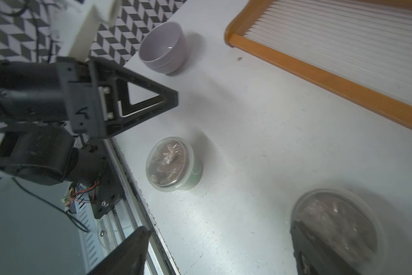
the lilac bowl located at <163, 47> position wrt fingertips - left: 127 millimeters, up: 101 millimeters, forward: 407 millimeters
lateral gap from the fingertips to the green-sided seed container located at <170, 163> - left: 63 millimeters
the green-sided seed container located at <170, 163> along-axis offset from the gripper tips - 136 millimeters
